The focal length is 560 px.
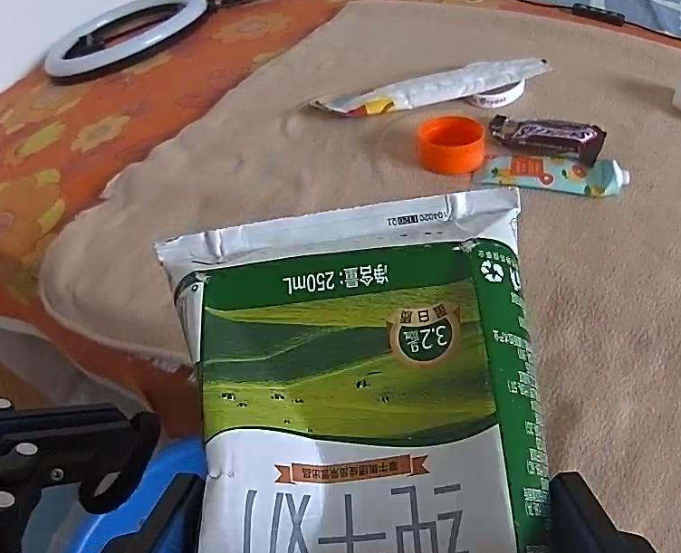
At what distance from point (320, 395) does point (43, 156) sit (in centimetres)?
52.4

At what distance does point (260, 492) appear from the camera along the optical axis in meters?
0.09

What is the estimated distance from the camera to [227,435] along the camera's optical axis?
3.85 inches

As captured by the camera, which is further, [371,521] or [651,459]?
[651,459]

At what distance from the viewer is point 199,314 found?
0.11 meters

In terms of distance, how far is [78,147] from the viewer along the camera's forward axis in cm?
49.6

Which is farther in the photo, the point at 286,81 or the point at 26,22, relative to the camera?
the point at 26,22

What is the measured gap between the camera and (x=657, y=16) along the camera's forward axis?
2.129ft

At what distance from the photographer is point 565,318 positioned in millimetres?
270

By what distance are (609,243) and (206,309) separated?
0.27 meters

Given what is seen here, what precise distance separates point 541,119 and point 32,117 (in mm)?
573

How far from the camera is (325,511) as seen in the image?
0.09m

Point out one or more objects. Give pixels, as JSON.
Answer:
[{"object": "blue basket", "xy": [136, 501]}]

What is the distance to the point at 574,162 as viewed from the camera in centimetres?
34.7

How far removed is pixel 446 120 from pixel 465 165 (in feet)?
0.14

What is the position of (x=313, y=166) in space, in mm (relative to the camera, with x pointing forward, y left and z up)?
(385, 19, 77)

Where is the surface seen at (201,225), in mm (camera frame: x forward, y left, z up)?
(357, 91, 34)

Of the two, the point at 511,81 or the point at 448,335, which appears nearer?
the point at 448,335
